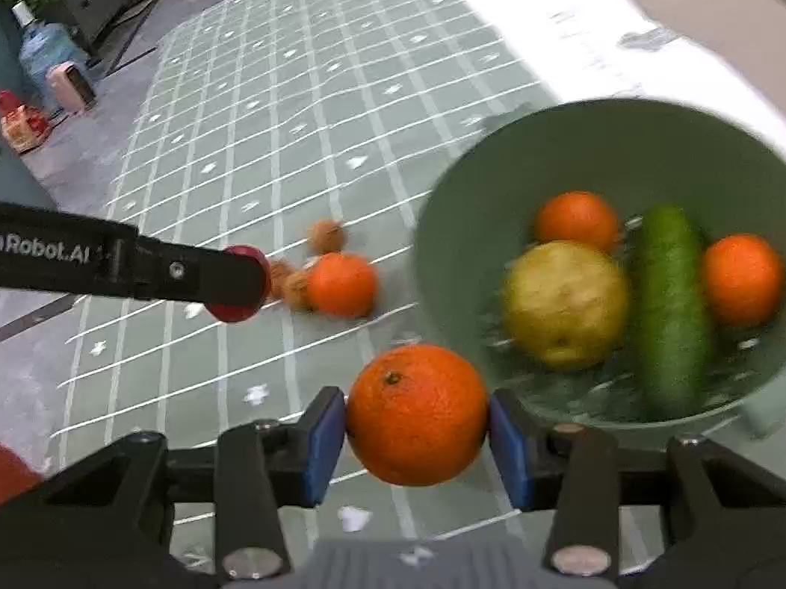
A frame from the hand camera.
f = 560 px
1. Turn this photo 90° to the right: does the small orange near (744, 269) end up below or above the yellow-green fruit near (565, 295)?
Below
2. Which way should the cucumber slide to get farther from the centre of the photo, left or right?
Right
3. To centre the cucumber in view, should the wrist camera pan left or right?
Right
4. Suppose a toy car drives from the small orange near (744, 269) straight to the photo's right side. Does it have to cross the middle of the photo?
No
